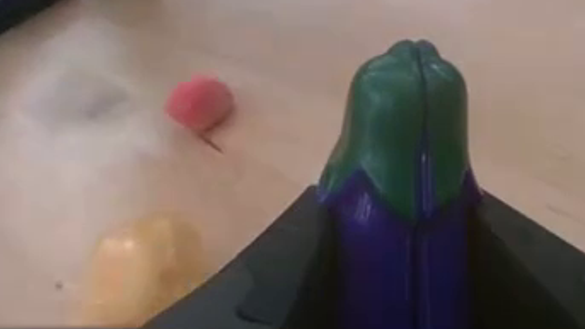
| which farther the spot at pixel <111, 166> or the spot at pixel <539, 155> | The spot at pixel <111, 166>. |
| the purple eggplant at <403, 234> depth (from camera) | 86mm. |
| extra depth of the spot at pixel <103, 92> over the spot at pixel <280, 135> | 88mm. |
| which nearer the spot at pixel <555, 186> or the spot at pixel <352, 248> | The spot at pixel <352, 248>. |
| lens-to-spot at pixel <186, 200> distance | 262mm. |
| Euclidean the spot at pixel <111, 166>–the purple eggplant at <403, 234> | 242mm. |
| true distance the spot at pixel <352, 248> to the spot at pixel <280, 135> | 186mm. |
